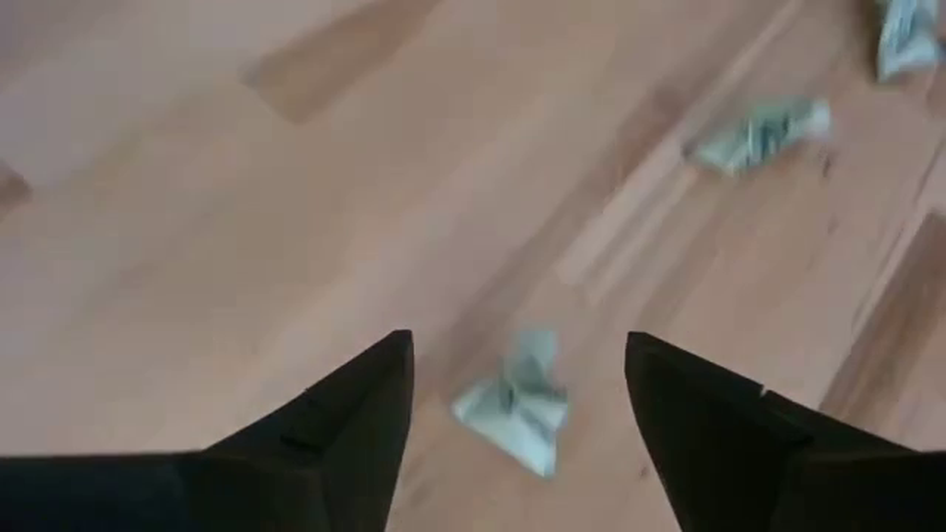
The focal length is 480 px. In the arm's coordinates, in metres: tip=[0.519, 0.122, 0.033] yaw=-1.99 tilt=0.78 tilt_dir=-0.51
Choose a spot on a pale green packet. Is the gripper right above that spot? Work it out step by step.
Pale green packet: at (779, 123)
Where the gripper would land: (507, 376)
Error right in the image ≈ 0.101 m
Error up in the image ≈ 0.092 m
Image right, in the arm's axes = (cos(yaw), sin(yaw)) = (cos(-1.99), sin(-1.99)) = (-0.407, -0.913)
Image up, in the arm's axes = (-sin(yaw), cos(yaw)) = (0.913, -0.407)
Move = error right × image right + error up × image up = 0.101 × (-0.407, -0.913) + 0.092 × (0.913, -0.407) = (0.043, -0.130) m
Goal = tip + move = (0.519, 0.122) + (0.043, -0.130) = (0.562, -0.008) m
Distance to move = √(0.043² + (-0.130)²) = 0.137 m
Lined up (within 0.02 m)? 0.137 ≥ 0.02, so no
